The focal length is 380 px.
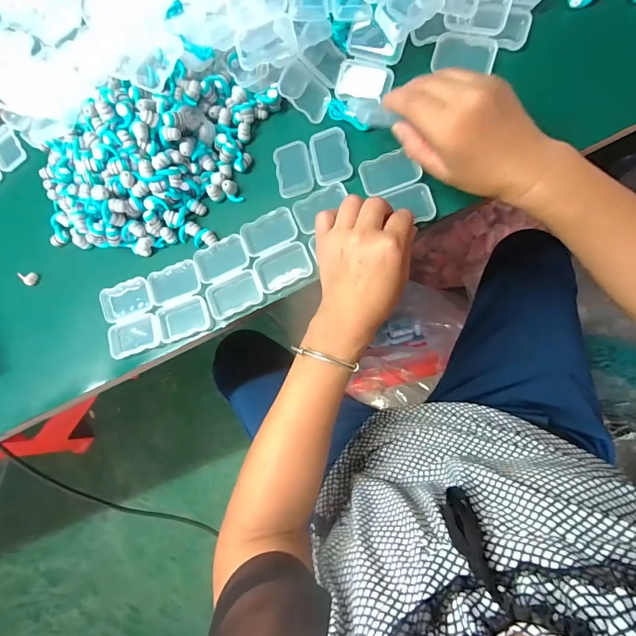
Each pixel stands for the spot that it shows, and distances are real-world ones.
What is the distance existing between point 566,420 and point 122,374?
49.2cm

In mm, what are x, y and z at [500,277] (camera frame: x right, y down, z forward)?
(255, -57, 528)

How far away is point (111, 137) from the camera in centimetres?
35.5

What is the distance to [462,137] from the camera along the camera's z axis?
26.7cm

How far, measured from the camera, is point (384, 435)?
420 millimetres

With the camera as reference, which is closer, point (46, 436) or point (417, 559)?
point (417, 559)

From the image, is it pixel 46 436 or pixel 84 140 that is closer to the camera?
pixel 84 140

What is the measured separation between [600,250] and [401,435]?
0.247 m

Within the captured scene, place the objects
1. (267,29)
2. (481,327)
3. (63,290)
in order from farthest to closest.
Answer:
1. (481,327)
2. (63,290)
3. (267,29)

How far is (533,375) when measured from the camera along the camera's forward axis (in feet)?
1.520

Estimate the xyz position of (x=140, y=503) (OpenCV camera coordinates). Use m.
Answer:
(-0.536, 0.559, 1.137)

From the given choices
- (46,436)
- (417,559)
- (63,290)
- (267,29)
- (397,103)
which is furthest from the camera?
(46,436)

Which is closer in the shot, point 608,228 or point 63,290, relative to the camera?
point 608,228

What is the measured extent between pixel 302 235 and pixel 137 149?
0.179 meters

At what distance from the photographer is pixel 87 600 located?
1.154 meters

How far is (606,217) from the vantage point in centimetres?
26.7

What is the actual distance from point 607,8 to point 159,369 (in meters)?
1.246

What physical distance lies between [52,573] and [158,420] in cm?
59.5

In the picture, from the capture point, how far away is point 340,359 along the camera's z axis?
30.6 centimetres

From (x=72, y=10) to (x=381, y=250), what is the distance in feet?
1.604

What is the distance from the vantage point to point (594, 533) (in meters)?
0.235

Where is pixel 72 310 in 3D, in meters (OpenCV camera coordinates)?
(-0.275, -0.009, 0.424)

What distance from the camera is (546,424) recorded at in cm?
40.4
